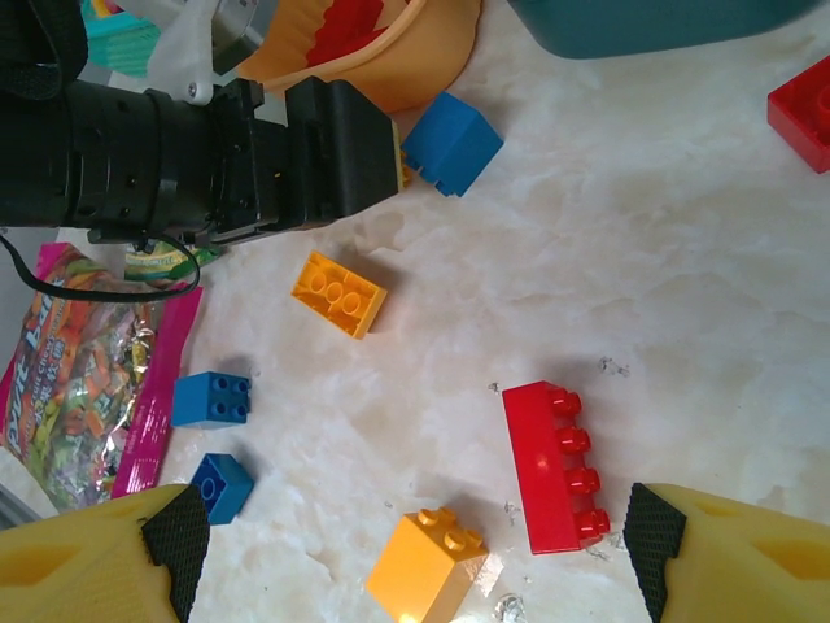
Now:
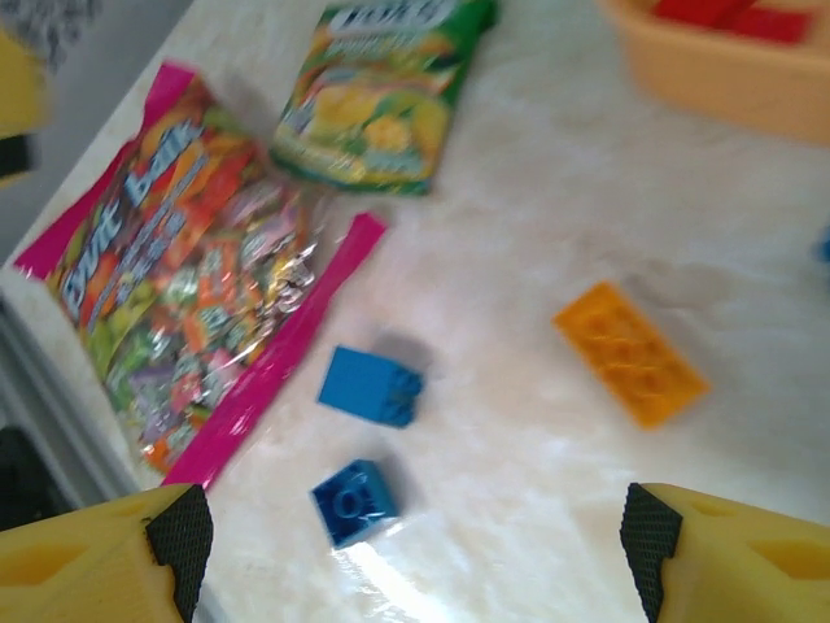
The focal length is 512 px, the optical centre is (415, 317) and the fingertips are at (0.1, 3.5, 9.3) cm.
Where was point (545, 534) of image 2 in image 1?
[340, 447]
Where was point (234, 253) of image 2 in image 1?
[103, 352]
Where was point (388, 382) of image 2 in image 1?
[208, 388]
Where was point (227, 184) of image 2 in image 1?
[83, 306]
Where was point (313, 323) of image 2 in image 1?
[171, 377]
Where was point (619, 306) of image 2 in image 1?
[325, 264]
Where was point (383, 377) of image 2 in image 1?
[204, 386]
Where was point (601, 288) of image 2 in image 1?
[312, 258]
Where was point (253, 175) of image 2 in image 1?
[99, 292]
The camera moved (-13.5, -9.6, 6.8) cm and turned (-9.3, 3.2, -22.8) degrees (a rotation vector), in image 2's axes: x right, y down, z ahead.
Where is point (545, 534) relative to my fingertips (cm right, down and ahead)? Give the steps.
Match in image 1: (340, 447)
Lens distortion: small
Without the rotation = (340, 447) rotated by (9.3, -3.2, 22.8) degrees = (285, 320)
Shift in x = 285 − 545 = -260 px
Pixels from centre = 285 − 415 = -130 px
Depth = (focal length × move right − pixels from centre × move ahead) / shift = (512 × (-13.5) − (-130) × 6.8) / (-260) = (-6912 − (-884)) / (-260) = -6028 / (-260) = 23.2 cm
Right of the camera = (x − centre x) × depth / focal length = (545 − 415) × 23.2 / 512 = 5.9 cm
Down from the camera = (y − centre y) × depth / focal length = (534 − 317) × 23.2 / 512 = 9.8 cm
Offset = (right, down, depth) − fingertips = (5.9, 9.8, 23.2) − (0.1, 3.5, 9.3) = (5.8, 6.3, 13.9) cm
Between the fingers? no
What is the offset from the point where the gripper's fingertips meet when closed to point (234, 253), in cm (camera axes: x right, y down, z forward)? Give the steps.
Match in image 1: (103, 352)
Lens distortion: small
Without the rotation = (103, 352) rotated by (9.3, -3.2, 22.8) degrees = (84, 133)
Shift in x = 84 − 234 = -150 px
Pixels from centre = 84 − 415 = -331 px
Depth = (focal length × move right − pixels from centre × move ahead) / shift = (512 × (-13.5) − (-331) × 6.8) / (-150) = (-6912 − (-2250.8)) / (-150) = -4661.2 / (-150) = 31.1 cm
Right of the camera = (x − centre x) × depth / focal length = (234 − 415) × 31.1 / 512 = -11.0 cm
Down from the camera = (y − centre y) × depth / focal length = (253 − 317) × 31.1 / 512 = -3.9 cm
Offset = (right, down, depth) − fingertips = (-11.0, -3.9, 31.1) − (0.1, 3.5, 9.3) = (-11.1, -7.4, 21.8) cm
Between the fingers? no
